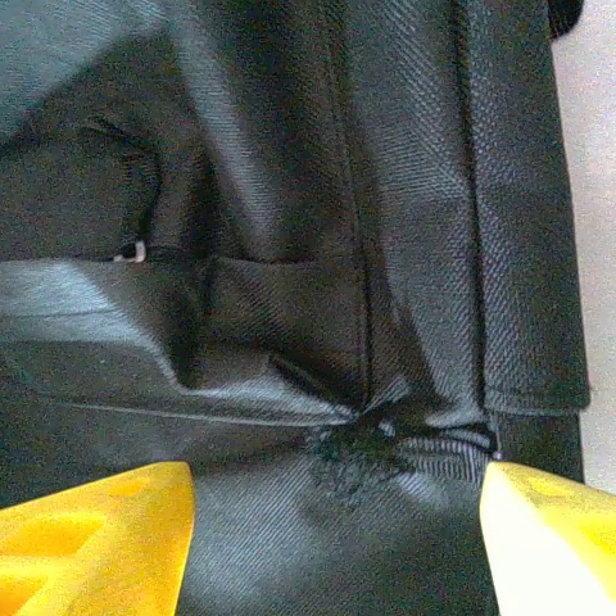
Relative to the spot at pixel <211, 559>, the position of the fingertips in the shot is higher.
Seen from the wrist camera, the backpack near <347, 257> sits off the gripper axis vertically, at 2.4 centimeters up.
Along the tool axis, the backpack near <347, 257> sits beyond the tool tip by 5.8 centimeters.
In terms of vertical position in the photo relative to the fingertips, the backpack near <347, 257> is further up.
